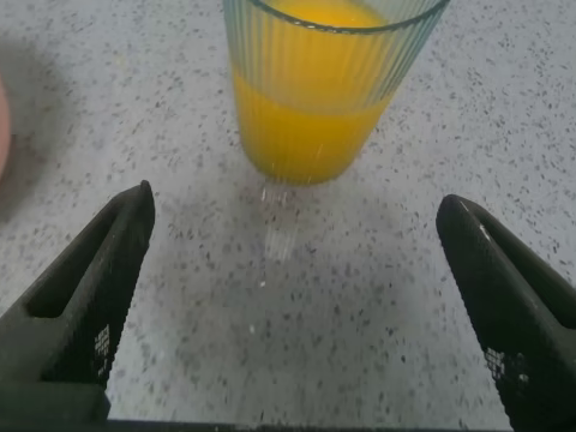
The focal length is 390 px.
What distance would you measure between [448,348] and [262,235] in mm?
104

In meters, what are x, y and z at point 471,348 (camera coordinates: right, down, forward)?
(0.086, 0.063, 0.189)

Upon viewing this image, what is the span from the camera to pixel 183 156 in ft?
0.712

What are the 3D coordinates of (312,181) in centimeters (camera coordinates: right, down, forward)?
(1.3, -1.8, 21.2)

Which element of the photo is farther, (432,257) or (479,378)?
(432,257)

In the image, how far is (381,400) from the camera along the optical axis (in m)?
0.175

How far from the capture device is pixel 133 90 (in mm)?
233

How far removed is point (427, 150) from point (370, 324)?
111 mm

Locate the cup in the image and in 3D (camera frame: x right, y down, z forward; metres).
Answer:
(325, 48), at (0.012, -0.052, 0.123)

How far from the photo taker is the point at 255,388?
6.73 inches

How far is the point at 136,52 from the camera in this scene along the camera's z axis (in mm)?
247

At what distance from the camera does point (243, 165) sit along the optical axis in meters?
0.219

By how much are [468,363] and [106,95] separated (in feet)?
0.804

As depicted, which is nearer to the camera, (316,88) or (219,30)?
(316,88)

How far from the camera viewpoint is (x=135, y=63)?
0.796ft

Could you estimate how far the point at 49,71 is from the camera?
9.19 inches

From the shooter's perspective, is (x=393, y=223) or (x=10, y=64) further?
(x=10, y=64)
